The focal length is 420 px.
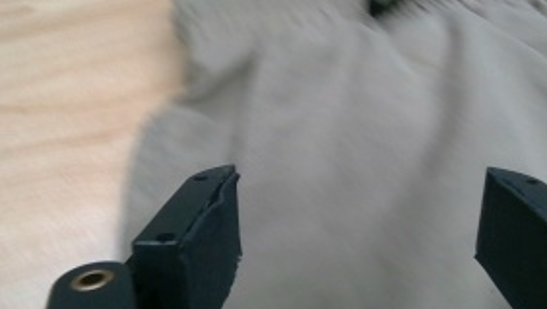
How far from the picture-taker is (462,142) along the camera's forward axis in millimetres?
161

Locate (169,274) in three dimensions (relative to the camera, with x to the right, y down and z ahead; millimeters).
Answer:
(-17, 20, 70)

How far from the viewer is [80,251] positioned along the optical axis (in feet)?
0.494

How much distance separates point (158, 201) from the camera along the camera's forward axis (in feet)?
0.521

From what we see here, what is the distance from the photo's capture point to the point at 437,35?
0.196 meters

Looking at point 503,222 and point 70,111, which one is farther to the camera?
point 70,111

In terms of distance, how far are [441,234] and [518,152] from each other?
54mm

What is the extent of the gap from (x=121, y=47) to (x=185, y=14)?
3.3 centimetres

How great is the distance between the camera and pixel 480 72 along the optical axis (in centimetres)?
18.0

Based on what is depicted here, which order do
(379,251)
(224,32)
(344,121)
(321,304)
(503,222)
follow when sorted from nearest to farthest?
1. (503,222)
2. (321,304)
3. (379,251)
4. (344,121)
5. (224,32)

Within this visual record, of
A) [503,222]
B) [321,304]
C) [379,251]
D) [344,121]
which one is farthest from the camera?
[344,121]

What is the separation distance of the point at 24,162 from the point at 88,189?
2.9 centimetres

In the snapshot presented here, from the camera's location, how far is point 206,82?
0.607ft

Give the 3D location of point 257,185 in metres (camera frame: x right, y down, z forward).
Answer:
(-0.006, 0.011, 0.155)

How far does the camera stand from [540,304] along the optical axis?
7.2 centimetres

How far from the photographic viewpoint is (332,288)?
0.409 ft

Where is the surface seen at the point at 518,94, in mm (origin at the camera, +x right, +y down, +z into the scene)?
(107, -27, 175)

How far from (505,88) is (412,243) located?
0.286ft

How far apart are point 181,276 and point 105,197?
102 mm

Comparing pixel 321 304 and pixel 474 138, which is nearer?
pixel 321 304

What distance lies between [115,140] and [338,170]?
0.293 ft

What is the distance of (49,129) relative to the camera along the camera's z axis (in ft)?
0.588

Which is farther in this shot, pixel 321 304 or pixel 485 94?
pixel 485 94
